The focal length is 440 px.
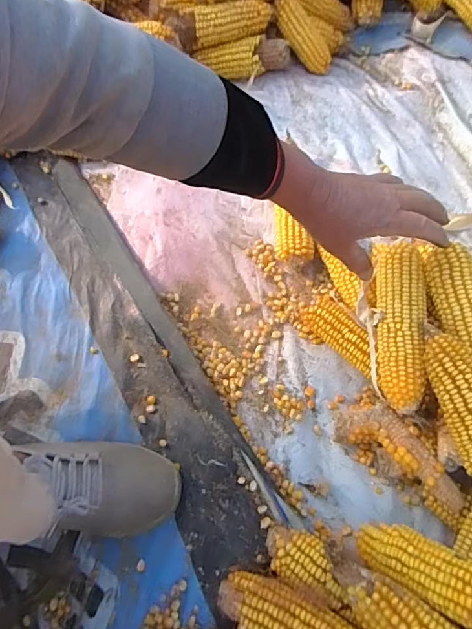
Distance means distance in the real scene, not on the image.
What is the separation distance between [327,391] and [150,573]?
275 mm

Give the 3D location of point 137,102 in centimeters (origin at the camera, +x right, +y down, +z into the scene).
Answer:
(-6.1, -13.3, 29.1)

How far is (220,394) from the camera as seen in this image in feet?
1.737

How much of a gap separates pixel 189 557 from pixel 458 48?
86.0 centimetres

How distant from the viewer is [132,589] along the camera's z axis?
0.458 m

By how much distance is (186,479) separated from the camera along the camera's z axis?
0.498m

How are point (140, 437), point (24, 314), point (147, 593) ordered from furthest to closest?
point (24, 314) > point (140, 437) > point (147, 593)

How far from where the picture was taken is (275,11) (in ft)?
2.340

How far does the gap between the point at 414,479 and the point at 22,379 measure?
48.8 centimetres

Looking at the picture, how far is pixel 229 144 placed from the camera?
366 millimetres

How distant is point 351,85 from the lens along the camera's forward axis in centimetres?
74.0

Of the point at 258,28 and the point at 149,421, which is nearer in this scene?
the point at 149,421

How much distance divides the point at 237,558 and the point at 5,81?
44.5cm

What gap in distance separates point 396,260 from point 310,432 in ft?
0.713

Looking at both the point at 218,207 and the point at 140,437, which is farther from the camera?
the point at 218,207

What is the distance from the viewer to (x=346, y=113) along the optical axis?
708 mm

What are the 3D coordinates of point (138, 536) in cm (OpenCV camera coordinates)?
(-10.4, 24.5, 48.1)

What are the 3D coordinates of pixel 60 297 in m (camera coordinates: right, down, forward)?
(-0.236, -0.019, 0.620)

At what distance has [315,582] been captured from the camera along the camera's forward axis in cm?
39.3

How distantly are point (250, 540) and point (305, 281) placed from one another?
323mm

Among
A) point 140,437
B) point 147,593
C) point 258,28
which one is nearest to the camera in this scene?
point 147,593

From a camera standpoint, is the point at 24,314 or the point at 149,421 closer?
the point at 149,421

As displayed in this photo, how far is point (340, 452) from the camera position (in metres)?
0.492
